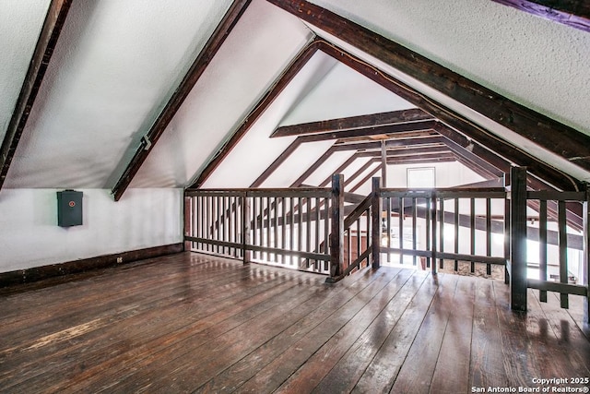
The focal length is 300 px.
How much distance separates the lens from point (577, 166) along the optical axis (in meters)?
2.12

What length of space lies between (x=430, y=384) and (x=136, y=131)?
3.86 m

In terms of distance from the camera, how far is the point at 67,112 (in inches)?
117

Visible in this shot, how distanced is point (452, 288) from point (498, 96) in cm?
203

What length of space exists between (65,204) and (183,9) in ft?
9.16

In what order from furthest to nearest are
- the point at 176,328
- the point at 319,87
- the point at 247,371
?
the point at 319,87, the point at 176,328, the point at 247,371

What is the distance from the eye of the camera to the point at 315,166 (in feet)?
26.5

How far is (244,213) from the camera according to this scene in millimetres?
4391

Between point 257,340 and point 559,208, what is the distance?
268cm

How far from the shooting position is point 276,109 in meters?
5.02

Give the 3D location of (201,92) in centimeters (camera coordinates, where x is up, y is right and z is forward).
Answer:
(130, -117, 372)

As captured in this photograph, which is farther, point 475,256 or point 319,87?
point 319,87

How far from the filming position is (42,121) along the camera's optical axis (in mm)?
2916

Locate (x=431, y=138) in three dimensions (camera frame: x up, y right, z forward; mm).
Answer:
(1177, 2774, 6027)

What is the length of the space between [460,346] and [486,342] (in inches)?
8.1

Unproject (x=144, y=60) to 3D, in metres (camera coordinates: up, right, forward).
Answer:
(1.37, -1.52, 2.99)

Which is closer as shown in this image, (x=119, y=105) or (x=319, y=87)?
(x=119, y=105)

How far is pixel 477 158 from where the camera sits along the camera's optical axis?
548 centimetres

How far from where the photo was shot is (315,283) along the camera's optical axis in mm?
3357

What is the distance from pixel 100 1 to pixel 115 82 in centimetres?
77

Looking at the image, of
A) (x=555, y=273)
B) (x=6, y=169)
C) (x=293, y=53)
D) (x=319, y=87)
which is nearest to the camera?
(x=6, y=169)

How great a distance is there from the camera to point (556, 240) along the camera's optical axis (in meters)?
5.99

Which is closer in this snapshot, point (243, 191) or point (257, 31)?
point (257, 31)
